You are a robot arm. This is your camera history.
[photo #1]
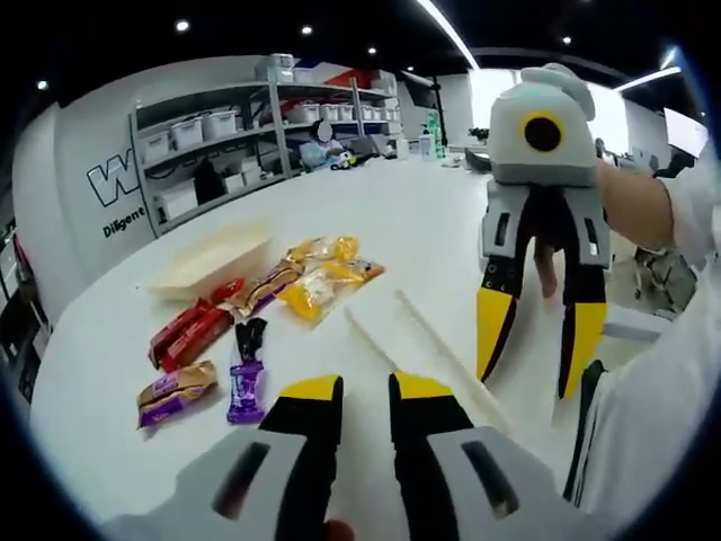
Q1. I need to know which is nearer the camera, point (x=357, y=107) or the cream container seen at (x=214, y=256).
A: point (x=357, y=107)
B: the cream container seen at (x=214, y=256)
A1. B: the cream container seen at (x=214, y=256)

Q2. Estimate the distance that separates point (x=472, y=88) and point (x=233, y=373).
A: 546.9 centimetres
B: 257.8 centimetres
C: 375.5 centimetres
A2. A: 546.9 centimetres

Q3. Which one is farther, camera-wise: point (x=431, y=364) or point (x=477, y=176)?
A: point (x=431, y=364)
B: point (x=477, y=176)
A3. B: point (x=477, y=176)

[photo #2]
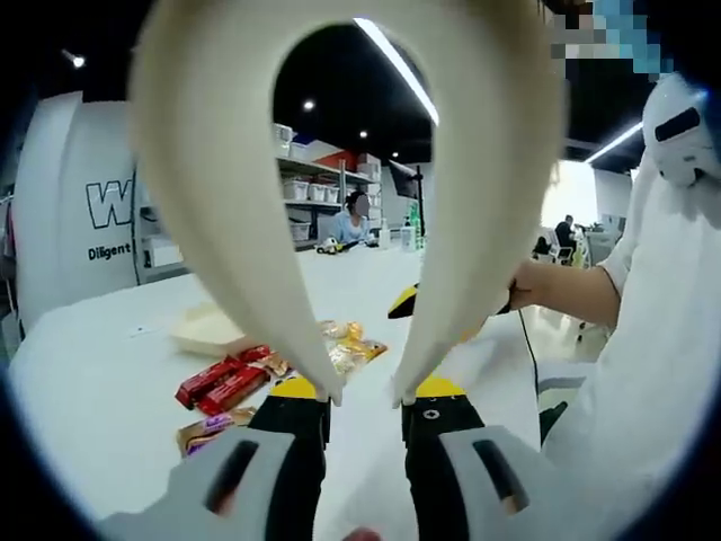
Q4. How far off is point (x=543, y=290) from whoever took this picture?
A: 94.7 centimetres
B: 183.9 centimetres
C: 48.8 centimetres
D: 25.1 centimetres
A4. D: 25.1 centimetres

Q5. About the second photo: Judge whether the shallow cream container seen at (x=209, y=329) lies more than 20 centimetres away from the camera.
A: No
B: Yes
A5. B: Yes

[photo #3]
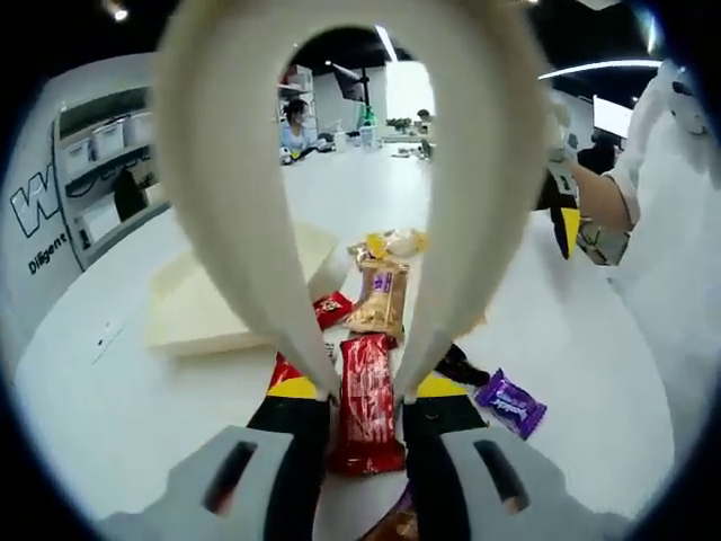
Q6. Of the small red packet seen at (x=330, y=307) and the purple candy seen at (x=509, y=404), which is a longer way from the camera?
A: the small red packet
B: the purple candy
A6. A: the small red packet

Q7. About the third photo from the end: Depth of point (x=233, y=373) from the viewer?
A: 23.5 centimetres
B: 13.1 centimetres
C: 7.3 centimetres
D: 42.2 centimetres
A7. B: 13.1 centimetres

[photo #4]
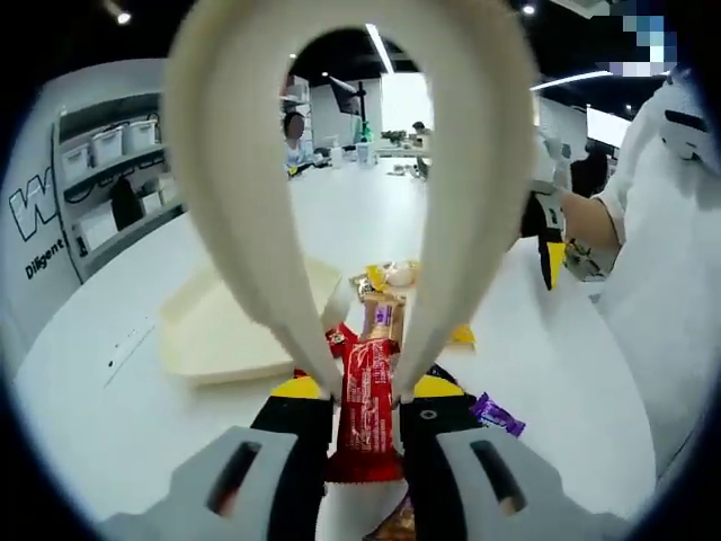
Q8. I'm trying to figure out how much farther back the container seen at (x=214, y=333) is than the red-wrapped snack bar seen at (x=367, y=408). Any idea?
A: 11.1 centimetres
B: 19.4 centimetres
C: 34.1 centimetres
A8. A: 11.1 centimetres

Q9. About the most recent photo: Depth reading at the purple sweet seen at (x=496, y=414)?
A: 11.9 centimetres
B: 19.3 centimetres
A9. A: 11.9 centimetres

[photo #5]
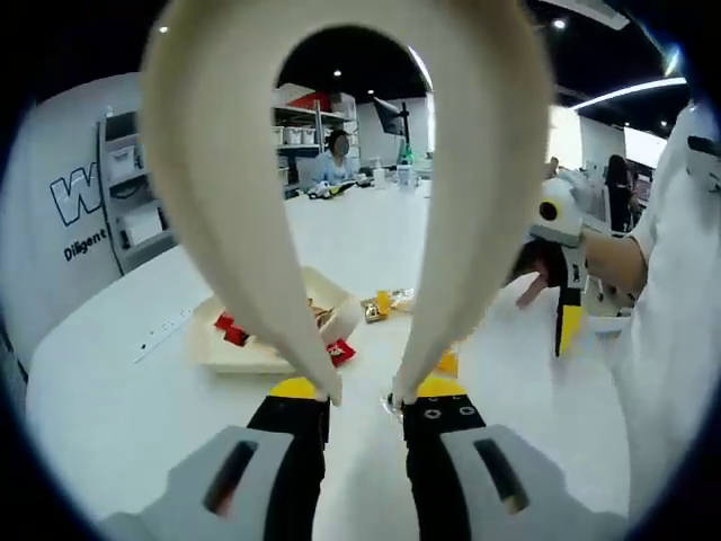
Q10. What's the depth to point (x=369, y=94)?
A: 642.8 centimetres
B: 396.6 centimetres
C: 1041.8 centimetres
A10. B: 396.6 centimetres

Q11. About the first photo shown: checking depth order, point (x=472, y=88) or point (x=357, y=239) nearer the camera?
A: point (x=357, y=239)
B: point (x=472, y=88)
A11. A: point (x=357, y=239)

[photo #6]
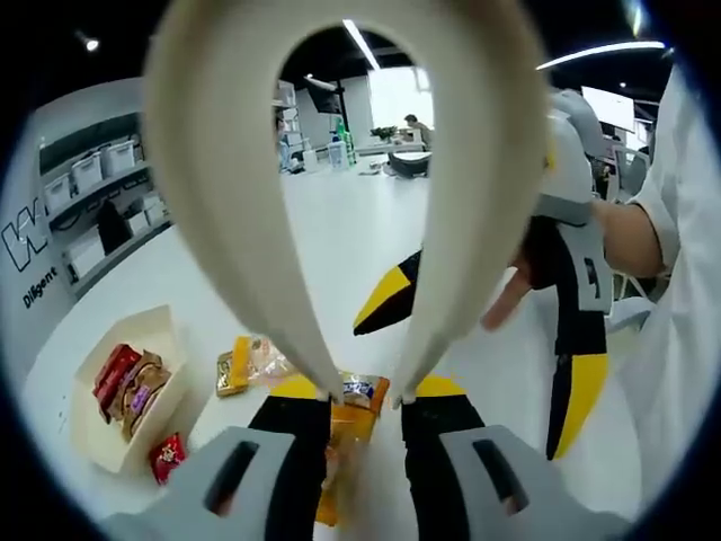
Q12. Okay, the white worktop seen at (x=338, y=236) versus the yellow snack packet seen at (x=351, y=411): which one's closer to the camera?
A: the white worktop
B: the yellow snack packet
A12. B: the yellow snack packet

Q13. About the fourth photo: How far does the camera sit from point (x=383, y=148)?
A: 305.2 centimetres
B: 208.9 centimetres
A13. A: 305.2 centimetres

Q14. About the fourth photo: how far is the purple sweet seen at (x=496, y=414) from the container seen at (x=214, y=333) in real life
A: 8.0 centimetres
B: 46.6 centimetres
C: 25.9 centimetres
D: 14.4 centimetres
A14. C: 25.9 centimetres

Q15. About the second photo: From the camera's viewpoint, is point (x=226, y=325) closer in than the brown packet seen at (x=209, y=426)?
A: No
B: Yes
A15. A: No

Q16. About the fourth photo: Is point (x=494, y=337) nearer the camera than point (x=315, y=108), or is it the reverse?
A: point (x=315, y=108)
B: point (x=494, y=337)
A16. B: point (x=494, y=337)

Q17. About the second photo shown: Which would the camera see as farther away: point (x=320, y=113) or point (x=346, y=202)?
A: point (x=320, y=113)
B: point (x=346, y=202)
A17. A: point (x=320, y=113)

